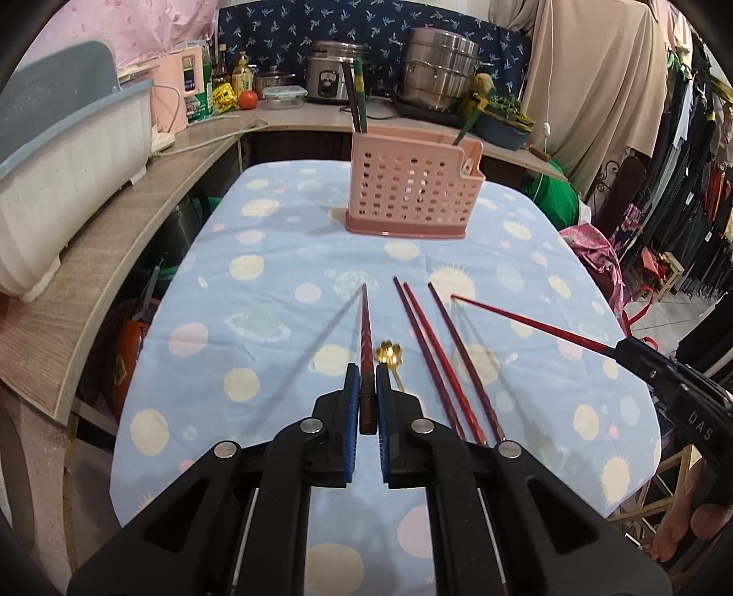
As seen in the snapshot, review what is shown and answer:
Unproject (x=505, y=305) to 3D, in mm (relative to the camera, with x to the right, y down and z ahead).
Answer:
(178, 10, 334)

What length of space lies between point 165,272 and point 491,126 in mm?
1057

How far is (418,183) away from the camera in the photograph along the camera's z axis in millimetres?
339

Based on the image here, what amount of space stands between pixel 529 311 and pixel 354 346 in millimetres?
236

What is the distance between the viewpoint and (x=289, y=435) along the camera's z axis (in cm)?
6.9

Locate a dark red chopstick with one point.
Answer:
[365,330]

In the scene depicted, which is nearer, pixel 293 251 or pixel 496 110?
pixel 293 251

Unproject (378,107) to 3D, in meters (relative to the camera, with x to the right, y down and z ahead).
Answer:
(0.042, -0.730, 0.908)

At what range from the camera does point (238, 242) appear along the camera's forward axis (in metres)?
0.358

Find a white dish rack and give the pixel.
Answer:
(69, 174)

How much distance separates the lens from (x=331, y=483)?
0.063 m

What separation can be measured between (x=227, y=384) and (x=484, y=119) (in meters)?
1.034

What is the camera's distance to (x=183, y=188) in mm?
338

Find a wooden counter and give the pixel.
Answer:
[92,248]

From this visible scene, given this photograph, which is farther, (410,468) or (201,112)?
(201,112)

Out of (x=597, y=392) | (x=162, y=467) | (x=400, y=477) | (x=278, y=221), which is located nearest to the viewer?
(x=400, y=477)

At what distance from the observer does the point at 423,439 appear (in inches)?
2.71

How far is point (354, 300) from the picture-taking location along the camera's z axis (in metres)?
0.314

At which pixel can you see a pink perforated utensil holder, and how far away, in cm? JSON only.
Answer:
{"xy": [412, 193], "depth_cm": 35.1}

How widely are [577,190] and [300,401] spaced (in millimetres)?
1573

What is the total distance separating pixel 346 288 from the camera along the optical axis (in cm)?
32.4
